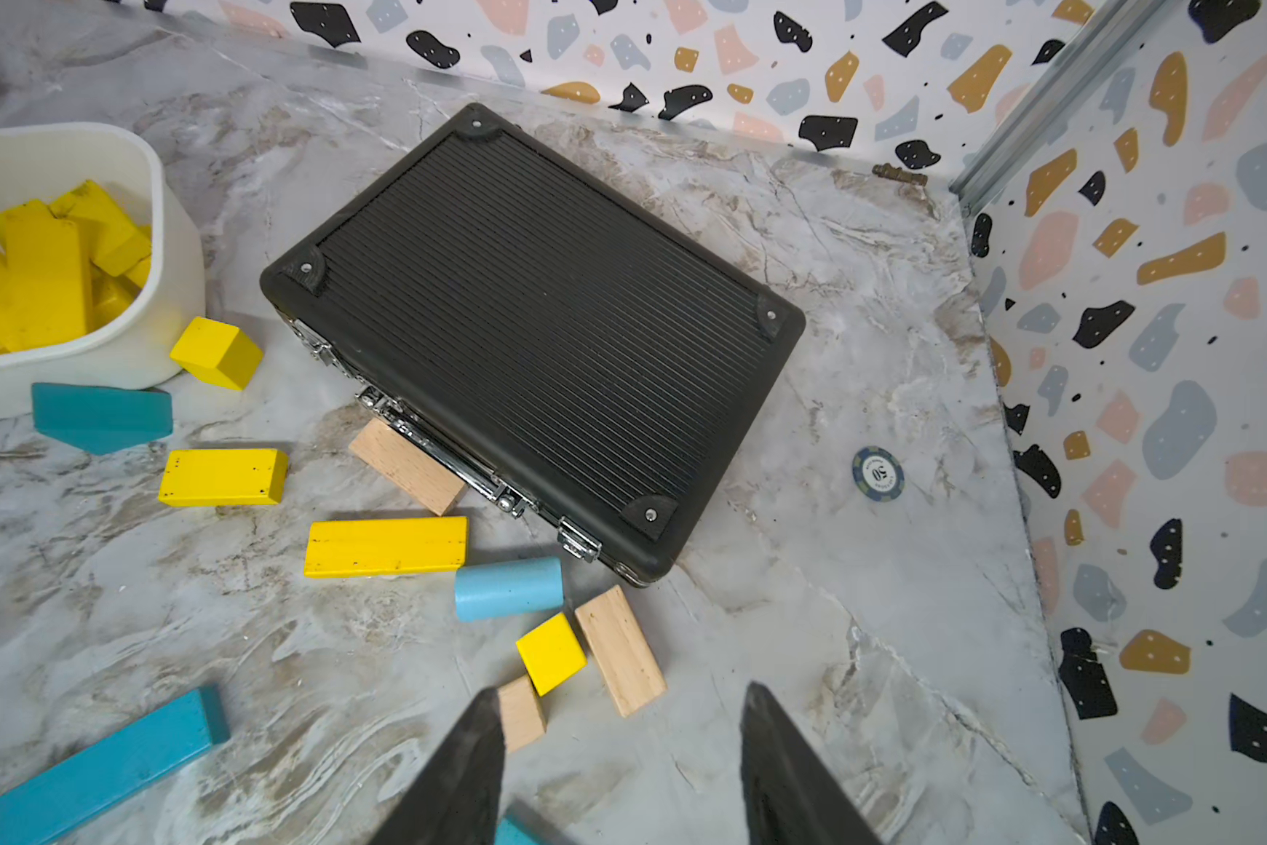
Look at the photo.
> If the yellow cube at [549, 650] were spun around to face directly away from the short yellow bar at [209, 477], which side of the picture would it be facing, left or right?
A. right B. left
A
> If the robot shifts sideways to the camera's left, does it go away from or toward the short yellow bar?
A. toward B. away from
A
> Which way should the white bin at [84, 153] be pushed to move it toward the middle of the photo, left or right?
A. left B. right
B
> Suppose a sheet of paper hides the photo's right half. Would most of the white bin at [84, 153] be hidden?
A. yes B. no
B
